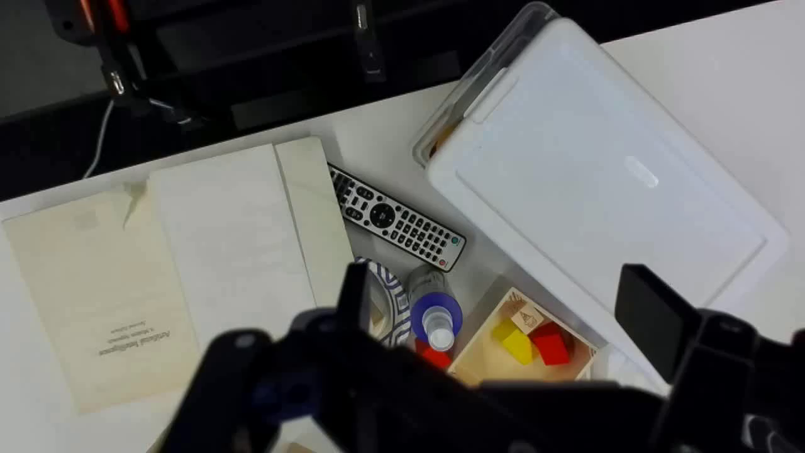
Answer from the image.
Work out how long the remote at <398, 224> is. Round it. 17 cm
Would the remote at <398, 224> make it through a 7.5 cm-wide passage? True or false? True
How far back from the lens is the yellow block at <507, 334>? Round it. 58 cm
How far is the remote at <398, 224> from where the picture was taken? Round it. 56 cm
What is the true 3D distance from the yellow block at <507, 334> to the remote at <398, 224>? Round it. 19 cm
